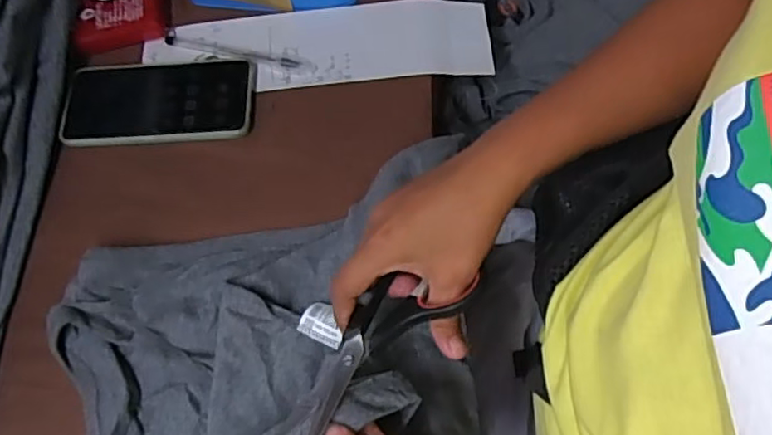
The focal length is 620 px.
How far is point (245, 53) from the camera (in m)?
0.56
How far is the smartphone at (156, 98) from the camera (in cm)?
53.8
